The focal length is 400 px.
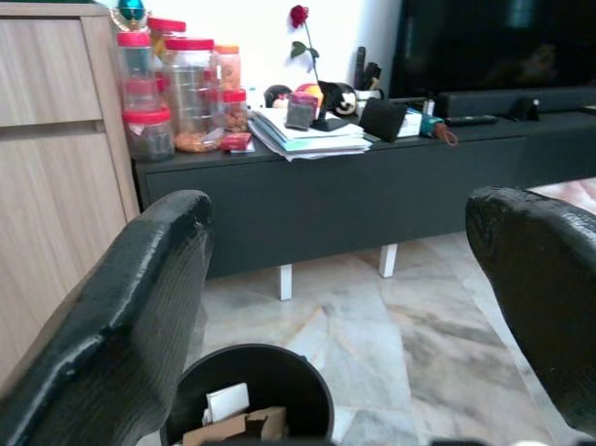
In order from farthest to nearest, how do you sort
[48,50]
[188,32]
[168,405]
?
[188,32]
[48,50]
[168,405]

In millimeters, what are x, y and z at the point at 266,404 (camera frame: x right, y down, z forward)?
(-66, 383, 831)

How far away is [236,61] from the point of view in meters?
1.050

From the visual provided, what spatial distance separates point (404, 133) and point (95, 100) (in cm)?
78.3

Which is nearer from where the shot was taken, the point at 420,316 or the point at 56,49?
the point at 56,49

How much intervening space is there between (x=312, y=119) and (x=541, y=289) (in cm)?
96.6

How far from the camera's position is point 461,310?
131.0 cm

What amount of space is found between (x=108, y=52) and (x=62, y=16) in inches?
3.58

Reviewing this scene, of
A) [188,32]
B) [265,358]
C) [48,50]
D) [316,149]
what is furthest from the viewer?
[188,32]

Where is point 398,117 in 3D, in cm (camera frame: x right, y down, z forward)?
(26.5, -28.0, 104.3)

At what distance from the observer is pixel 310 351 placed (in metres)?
1.137

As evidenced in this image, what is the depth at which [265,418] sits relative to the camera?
649 millimetres

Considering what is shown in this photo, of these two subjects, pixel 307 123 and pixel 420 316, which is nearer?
pixel 307 123

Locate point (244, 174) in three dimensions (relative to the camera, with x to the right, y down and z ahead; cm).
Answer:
(-13.2, -11.8, 96.2)

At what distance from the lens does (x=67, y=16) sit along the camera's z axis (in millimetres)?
585

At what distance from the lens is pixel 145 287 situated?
0.198 feet

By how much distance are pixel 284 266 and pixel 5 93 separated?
0.836m

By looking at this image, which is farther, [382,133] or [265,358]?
[382,133]

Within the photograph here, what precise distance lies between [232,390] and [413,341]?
0.608 metres

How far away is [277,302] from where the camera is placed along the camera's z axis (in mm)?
1314

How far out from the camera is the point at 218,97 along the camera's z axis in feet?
3.185

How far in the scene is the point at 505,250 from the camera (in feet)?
0.282

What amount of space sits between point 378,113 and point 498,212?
1.069m
